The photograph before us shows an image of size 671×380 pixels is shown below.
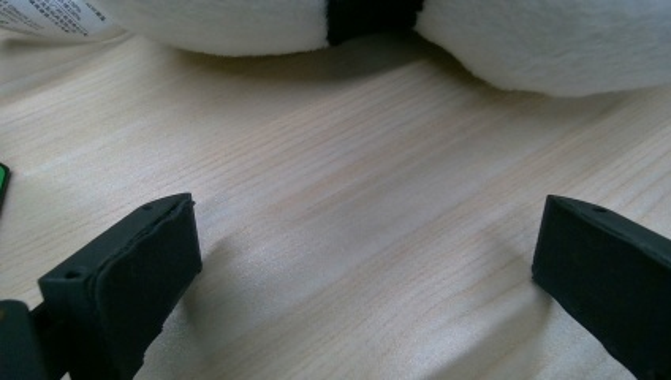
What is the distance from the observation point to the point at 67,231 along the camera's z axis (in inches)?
4.03

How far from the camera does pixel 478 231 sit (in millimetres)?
103

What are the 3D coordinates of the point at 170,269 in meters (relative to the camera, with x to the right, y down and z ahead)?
(-0.035, 0.017, 0.073)

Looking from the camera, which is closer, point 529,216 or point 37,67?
point 529,216

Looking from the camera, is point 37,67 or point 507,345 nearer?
point 507,345

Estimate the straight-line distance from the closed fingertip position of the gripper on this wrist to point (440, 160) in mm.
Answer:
30

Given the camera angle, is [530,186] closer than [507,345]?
No

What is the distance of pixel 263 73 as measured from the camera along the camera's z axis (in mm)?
130

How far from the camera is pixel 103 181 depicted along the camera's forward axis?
0.110 metres

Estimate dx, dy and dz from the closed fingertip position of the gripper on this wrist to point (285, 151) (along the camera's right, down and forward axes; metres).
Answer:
(-0.027, -0.019, 0.003)

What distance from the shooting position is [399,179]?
0.111 meters

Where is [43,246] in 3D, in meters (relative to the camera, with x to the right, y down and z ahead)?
(-0.086, 0.017, 0.101)

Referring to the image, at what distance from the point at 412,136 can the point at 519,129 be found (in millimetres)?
38

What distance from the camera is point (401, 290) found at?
9.6 cm

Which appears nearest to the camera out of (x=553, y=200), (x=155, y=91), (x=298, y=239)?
(x=553, y=200)

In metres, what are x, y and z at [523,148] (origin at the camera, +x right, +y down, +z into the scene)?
(0.064, -0.014, 0.116)

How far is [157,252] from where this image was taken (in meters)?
0.069

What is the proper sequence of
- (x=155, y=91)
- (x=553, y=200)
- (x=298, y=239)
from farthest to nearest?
(x=155, y=91) > (x=298, y=239) > (x=553, y=200)

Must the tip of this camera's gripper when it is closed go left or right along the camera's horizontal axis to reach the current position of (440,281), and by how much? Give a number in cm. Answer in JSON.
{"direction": "right", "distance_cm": 1.9}

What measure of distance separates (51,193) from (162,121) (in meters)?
0.041

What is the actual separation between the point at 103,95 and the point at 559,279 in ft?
0.506

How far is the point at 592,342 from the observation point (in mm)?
90

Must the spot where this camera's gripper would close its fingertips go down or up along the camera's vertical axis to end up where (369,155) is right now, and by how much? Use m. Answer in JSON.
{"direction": "up", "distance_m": 0.018}

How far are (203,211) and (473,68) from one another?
0.318 ft

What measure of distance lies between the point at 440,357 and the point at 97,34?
0.551 feet

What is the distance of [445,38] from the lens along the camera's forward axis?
10.4 centimetres

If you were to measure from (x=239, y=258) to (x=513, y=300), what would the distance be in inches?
3.07
